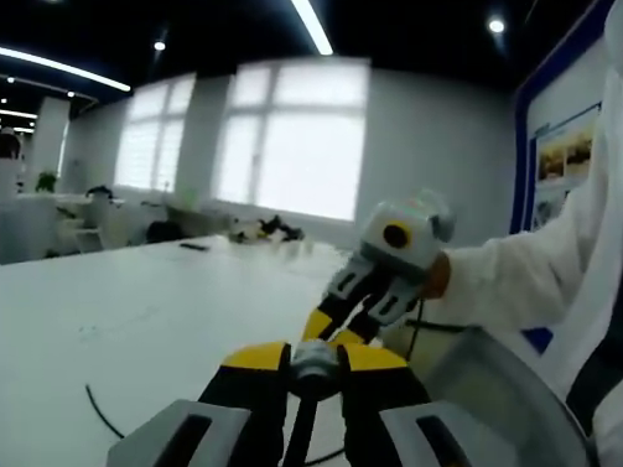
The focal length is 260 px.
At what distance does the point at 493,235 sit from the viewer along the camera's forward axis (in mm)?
2099

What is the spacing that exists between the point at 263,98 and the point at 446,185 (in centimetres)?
212.1

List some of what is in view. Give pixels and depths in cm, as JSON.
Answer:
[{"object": "gland", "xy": [311, 363], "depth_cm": 9.3}]

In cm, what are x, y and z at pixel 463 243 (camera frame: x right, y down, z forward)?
(145.2, 10.4, 220.5)

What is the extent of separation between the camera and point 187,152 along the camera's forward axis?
113.90 inches

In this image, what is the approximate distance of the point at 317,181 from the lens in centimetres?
254.2

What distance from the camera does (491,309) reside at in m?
0.263

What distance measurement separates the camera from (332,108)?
2.422 meters

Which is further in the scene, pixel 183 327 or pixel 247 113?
pixel 247 113

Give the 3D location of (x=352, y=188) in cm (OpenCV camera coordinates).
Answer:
(39.0, -42.5, 246.2)

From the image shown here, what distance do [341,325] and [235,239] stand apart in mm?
1522

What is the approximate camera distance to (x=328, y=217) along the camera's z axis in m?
2.548

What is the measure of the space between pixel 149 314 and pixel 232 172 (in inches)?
94.70

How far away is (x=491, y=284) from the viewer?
0.260m

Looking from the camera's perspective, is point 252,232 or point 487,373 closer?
point 487,373

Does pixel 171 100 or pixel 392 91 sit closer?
pixel 392 91

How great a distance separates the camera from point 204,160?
2.838 metres

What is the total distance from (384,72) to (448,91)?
682 mm
